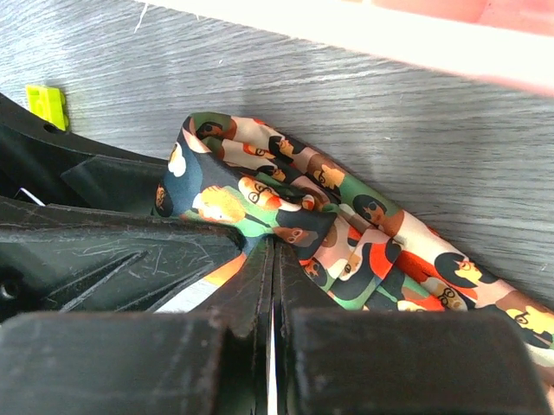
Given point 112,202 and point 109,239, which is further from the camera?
point 112,202

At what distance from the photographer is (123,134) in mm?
240

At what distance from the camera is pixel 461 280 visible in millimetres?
125

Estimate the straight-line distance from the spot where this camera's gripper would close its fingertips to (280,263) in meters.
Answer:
0.032

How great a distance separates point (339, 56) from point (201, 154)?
0.207ft

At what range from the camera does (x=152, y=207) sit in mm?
157

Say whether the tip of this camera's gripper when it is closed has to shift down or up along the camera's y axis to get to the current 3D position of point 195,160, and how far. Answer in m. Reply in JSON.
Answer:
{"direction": "up", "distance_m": 0.034}

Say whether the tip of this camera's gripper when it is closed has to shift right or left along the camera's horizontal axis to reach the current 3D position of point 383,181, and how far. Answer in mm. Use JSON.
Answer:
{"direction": "right", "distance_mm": 42}

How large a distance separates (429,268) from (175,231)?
0.090 meters

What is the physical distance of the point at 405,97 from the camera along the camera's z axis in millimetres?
129

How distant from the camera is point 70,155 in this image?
6.03 inches

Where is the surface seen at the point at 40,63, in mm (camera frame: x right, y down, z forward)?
(-178, -108, 281)

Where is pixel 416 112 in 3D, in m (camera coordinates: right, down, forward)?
(0.048, -0.033, 0.128)

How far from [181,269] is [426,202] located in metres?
0.095

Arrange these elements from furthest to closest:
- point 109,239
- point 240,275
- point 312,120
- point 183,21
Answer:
point 183,21 → point 312,120 → point 109,239 → point 240,275

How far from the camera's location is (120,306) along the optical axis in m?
0.148

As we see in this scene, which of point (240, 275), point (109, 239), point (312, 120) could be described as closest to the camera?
point (240, 275)

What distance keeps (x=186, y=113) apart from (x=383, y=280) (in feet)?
0.432

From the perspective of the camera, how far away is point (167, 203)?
0.474 ft

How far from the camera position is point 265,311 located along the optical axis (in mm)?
81

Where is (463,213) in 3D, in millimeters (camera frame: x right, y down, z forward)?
(65, 2, 128)

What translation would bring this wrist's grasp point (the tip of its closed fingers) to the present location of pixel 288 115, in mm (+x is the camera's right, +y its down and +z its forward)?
(7, -57, 11)

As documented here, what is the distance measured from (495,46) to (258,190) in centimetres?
8.5

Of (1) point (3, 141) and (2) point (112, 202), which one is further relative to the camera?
(2) point (112, 202)

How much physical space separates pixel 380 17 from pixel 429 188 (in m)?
0.062

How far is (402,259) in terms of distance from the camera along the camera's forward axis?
0.135 meters

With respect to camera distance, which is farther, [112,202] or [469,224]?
[112,202]
